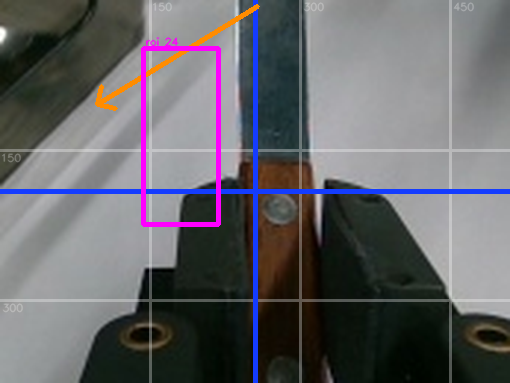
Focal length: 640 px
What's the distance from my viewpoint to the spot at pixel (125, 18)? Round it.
9 inches
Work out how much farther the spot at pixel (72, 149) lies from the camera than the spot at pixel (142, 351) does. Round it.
6 inches
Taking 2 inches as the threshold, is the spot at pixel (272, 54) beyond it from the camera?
yes
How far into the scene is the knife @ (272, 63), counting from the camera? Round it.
4 inches
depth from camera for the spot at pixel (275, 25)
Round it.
4 inches
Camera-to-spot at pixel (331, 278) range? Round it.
3 inches
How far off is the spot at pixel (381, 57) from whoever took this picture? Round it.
10 inches
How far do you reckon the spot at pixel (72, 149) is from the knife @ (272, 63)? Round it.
5 inches
